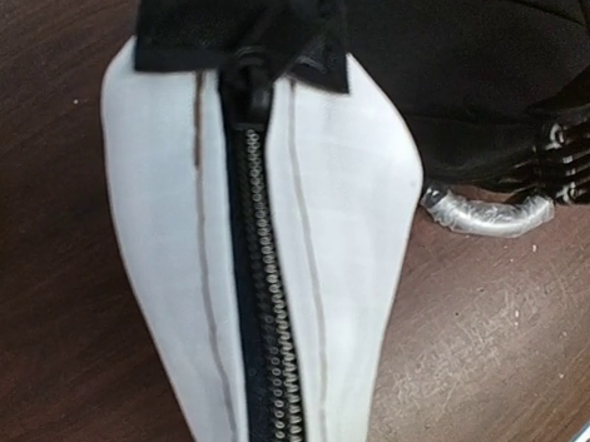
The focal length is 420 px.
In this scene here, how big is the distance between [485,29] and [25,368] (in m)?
0.378

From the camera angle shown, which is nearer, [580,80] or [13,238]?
[580,80]

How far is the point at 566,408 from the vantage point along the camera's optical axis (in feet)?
0.857

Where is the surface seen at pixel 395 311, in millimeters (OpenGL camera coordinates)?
(64, -57, -259)

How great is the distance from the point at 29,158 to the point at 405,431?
31.3 centimetres

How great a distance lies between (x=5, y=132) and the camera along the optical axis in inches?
9.82

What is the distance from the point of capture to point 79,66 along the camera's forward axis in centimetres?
26.4

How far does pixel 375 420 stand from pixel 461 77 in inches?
8.73

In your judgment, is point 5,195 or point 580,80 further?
point 5,195

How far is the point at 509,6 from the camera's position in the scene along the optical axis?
247mm

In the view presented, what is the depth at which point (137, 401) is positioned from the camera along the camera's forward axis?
23.2 centimetres

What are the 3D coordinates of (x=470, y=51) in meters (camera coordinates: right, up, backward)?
(0.113, 0.107, -0.239)

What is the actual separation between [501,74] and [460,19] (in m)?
0.045

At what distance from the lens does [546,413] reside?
10.19 inches

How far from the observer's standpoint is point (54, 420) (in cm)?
22.2

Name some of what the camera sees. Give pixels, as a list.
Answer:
- black zipper (271, 317)

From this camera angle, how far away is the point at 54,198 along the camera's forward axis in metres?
0.246
